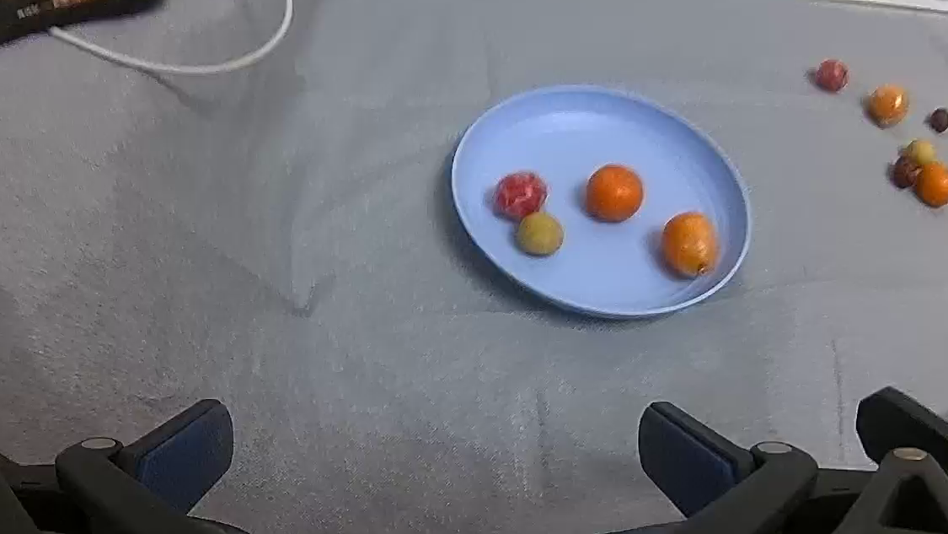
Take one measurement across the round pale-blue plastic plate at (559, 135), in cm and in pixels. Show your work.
Actual size ≈ 19.8 cm
Edges: (466, 131), (735, 273)
Apparent size = √((735 - 466)² + (273 - 131)²) = 304 px
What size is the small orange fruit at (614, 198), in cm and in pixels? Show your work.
Actual size ≈ 3.7 cm
Edges: (614, 164), (614, 222)
Apparent size = 222 - 164 = 58 px
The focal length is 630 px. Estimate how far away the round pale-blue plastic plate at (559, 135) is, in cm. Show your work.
Depth = focal length · actual size / apparent size = 630 · 19.8 / 304 = 41.0 cm
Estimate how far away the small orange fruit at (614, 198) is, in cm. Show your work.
Depth = focal length · actual size / apparent size = 630 · 3.7 / 58 = 40.2 cm
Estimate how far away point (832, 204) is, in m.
0.409
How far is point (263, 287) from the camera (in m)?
0.324
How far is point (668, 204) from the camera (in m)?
0.400
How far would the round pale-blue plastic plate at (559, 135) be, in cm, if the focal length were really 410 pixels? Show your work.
Depth = focal length · actual size / apparent size = 410 · 19.8 / 304 = 26.7 cm
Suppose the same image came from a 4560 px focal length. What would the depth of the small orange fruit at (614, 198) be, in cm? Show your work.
Depth = focal length · actual size / apparent size = 4560 · 3.7 / 58 = 290.9 cm
